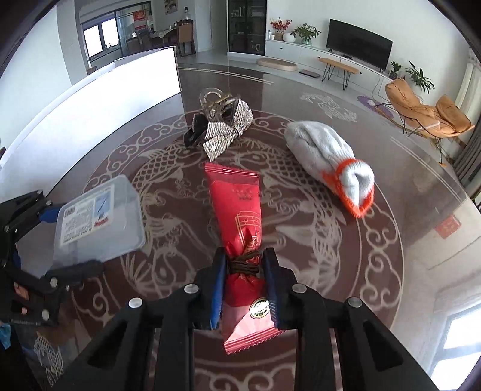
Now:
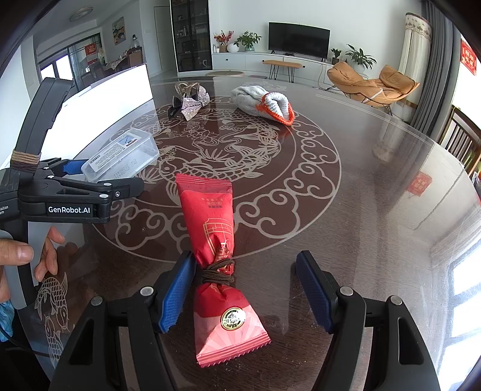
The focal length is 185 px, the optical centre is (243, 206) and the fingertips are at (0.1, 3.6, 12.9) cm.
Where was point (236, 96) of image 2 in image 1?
[293, 139]
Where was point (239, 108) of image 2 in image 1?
[294, 156]
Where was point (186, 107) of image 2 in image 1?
[212, 137]
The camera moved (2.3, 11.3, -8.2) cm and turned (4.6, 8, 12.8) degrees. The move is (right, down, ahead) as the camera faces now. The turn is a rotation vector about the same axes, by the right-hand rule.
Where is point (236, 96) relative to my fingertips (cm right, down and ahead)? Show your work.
Match in image 1: (293, 139)
Lens distortion: too large to triangulate
Estimated depth: about 24.7 cm
Right of the camera: about -1.1 cm
Down from the camera: about -16.7 cm
From the fingertips = (right, down, depth) - fingertips = (-1.1, -16.7, 24.7) - (0.1, 3.6, 12.9) = (-1.2, -20.3, 11.8) cm
Between the fingers? no
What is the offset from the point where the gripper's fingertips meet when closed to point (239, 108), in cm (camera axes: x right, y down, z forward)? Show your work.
Match in image 1: (294, 156)
Lens distortion: too large to triangulate
Estimated depth: about 26.4 cm
Right of the camera: about -0.6 cm
Down from the camera: about -15.5 cm
From the fingertips = (right, down, depth) - fingertips = (-0.6, -15.5, 26.4) - (0.1, 3.6, 12.9) = (-0.7, -19.1, 13.5) cm
Between the fingers? no
